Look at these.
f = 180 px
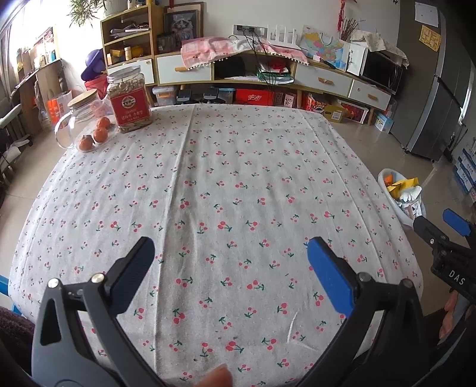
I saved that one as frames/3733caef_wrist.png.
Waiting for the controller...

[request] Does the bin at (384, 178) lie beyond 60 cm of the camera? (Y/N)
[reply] N
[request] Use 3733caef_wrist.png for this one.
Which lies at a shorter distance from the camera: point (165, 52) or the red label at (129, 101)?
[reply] the red label at (129, 101)
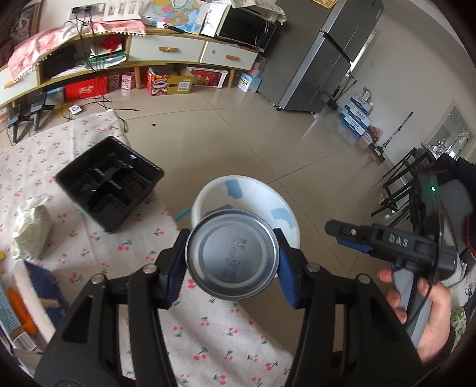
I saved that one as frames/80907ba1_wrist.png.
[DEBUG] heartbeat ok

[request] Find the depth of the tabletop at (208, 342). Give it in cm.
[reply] about 14.7 cm
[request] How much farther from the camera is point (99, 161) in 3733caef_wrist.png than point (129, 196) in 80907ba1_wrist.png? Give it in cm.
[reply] 10.4 cm
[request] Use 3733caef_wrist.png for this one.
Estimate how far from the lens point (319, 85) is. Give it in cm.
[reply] about 104.4 cm
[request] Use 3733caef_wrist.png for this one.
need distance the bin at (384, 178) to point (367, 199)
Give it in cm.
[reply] about 13.6 cm
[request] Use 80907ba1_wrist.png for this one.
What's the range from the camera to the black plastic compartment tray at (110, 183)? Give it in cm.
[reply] about 19.5 cm
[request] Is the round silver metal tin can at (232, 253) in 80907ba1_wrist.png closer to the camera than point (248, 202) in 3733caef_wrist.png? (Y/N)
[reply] Y
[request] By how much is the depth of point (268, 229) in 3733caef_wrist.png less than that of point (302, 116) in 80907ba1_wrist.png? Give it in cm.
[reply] 136.9 cm
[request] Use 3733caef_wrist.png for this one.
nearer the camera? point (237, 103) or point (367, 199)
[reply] point (367, 199)
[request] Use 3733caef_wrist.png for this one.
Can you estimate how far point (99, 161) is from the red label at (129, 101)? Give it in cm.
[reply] about 14.8 cm
